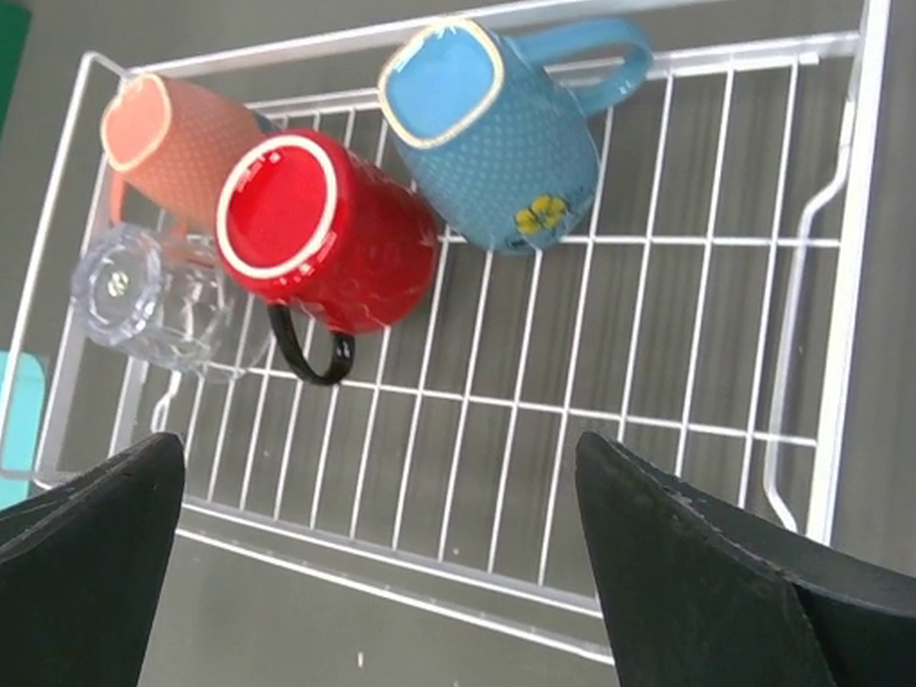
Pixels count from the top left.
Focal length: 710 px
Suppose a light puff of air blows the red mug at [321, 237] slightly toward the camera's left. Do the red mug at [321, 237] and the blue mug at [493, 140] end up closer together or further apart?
Further apart
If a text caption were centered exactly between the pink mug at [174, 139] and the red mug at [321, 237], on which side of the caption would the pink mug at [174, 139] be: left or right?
Left
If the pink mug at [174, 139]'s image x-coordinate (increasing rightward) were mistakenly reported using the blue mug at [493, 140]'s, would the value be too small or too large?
Too large
